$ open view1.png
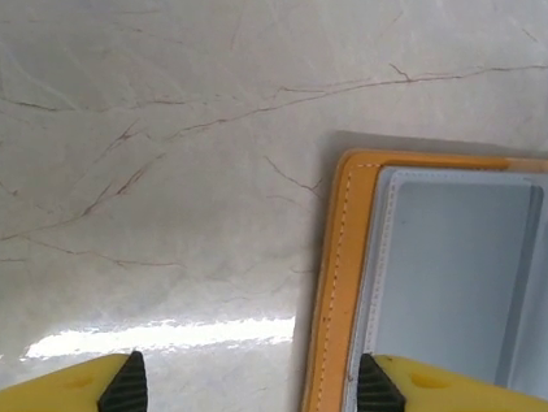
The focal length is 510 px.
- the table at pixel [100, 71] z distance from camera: 105 millimeters
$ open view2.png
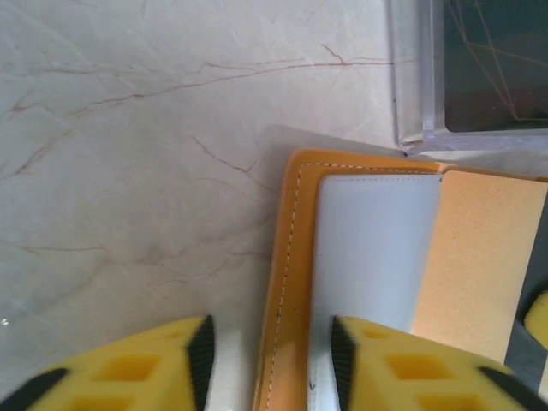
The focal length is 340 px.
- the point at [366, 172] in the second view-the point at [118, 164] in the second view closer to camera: the point at [118, 164] in the second view
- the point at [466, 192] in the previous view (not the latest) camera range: 150 millimeters
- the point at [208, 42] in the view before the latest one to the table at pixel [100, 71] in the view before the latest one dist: 25 millimeters
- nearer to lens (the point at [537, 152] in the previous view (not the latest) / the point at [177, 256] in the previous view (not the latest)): the point at [177, 256] in the previous view (not the latest)
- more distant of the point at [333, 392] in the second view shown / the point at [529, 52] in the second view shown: the point at [333, 392] in the second view shown
